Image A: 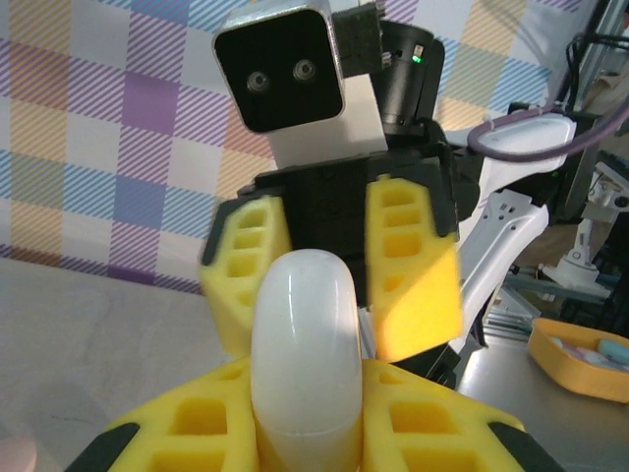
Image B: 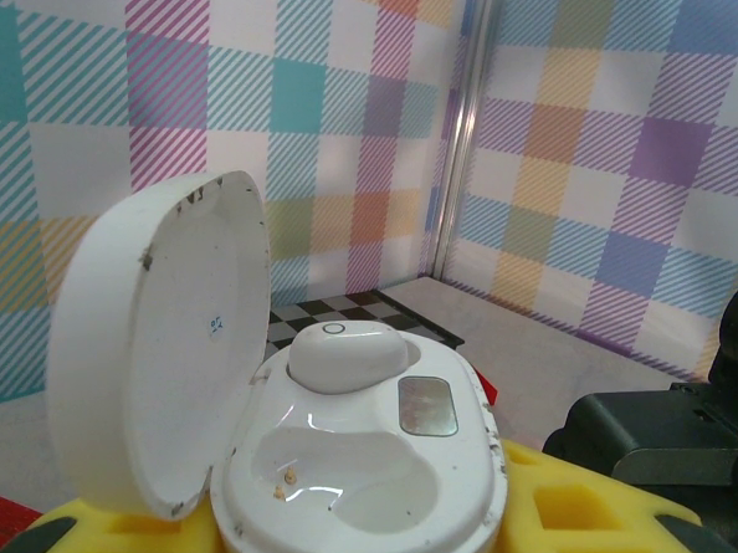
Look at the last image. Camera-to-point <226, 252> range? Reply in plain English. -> Roughly 3.2 in.
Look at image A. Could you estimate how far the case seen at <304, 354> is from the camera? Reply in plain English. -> 2.4 in.
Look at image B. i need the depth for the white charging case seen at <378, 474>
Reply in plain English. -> The depth is 2.4 in.
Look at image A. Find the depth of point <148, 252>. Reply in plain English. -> The camera is 28.8 in from point <148, 252>.
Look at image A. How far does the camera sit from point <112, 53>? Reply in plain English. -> Point <112, 53> sits about 24.3 in away.
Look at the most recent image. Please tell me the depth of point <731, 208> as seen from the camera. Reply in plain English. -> I'd say 27.0 in.
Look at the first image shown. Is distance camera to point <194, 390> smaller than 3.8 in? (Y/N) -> Y
